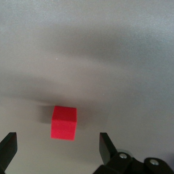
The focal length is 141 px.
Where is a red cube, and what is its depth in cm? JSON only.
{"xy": [64, 122], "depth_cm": 18.1}
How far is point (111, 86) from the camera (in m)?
0.197
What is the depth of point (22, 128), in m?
0.237
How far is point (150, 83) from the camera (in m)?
0.190
